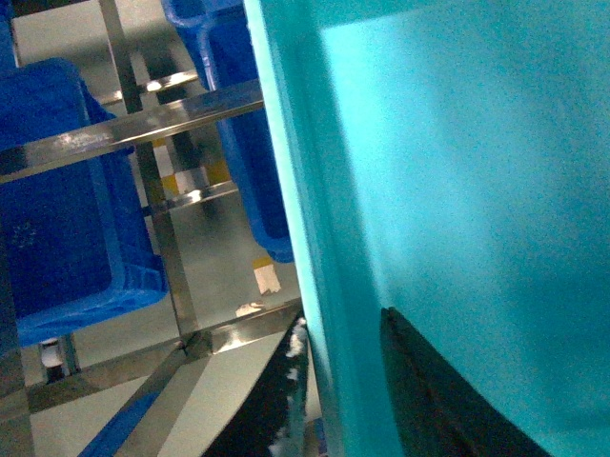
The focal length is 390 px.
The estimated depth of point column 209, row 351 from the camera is 59.6 cm.
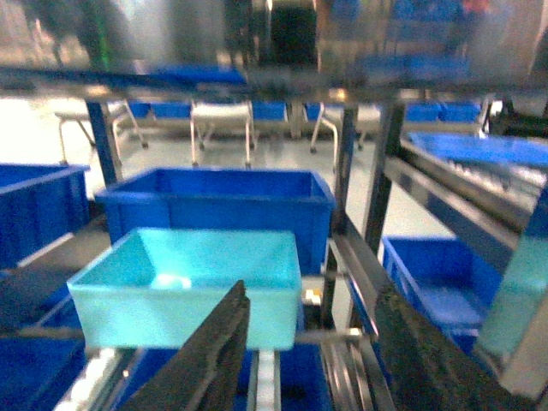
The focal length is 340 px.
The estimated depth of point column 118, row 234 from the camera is 70.8 cm.
